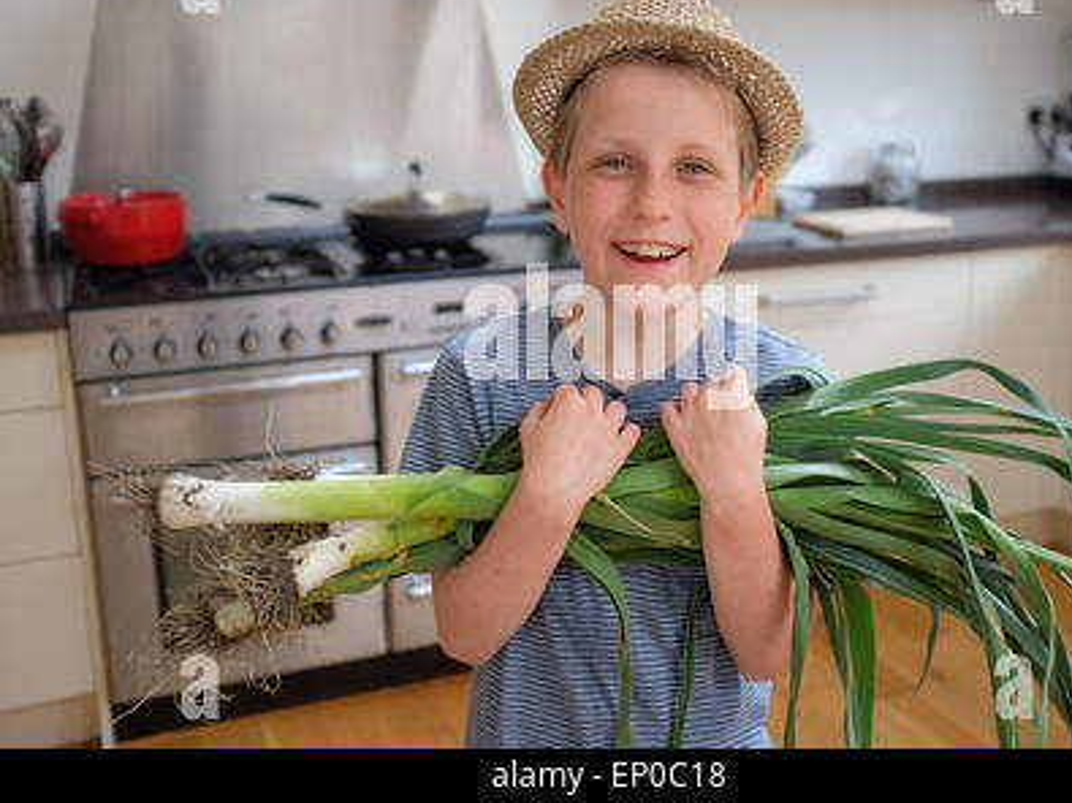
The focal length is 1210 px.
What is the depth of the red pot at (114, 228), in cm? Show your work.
Edges: (60, 230), (186, 225)
Actual size ~ 25.3 cm
Size in pixels = sqrt((186 - 60)**2 + (230 - 225)**2) = 126 px
Depth = focal length * actual size / size in pixels = 1210 * 25.3 / 126 = 243.0 cm
